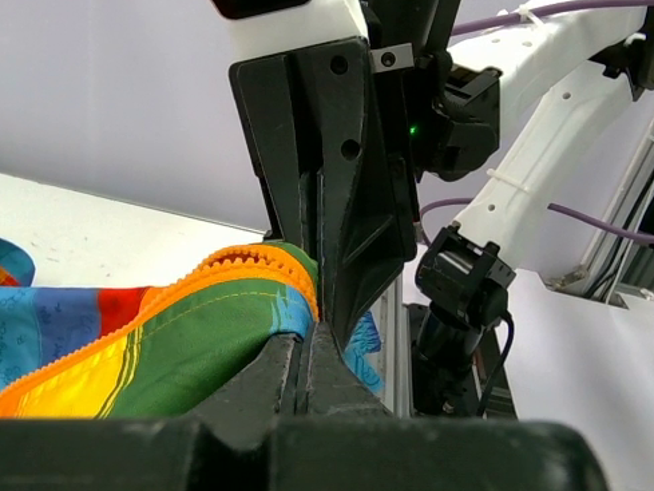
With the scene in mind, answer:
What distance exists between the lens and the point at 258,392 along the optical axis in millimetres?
92

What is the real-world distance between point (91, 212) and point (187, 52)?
0.852ft

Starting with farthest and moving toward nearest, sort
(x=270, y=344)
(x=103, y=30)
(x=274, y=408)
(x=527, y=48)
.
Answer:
(x=103, y=30) > (x=527, y=48) > (x=270, y=344) > (x=274, y=408)

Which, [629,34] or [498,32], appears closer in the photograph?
[498,32]

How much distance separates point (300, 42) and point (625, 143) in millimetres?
674

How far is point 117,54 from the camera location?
0.758 m

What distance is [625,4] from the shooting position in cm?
39.4

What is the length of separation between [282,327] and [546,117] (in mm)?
433

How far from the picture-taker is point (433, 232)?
0.823 meters

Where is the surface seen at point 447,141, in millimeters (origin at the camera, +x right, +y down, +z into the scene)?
(75, -65, 330)

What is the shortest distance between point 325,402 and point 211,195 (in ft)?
2.520

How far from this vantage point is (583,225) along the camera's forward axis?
79.3 cm

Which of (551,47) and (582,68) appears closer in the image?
(551,47)

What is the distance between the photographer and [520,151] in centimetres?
49.1

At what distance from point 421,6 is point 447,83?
79 millimetres

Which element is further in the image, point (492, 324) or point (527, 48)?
point (492, 324)

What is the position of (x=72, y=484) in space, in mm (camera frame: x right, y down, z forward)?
(-16, 15, 32)

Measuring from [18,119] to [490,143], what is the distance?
2.478 ft

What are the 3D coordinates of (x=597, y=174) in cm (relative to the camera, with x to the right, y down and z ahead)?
(38.6, -10.1, 75.2)

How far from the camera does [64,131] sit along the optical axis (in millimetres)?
814

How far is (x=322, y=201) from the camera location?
0.666ft

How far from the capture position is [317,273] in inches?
7.49

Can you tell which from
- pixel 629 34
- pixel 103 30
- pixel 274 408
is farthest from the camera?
pixel 103 30
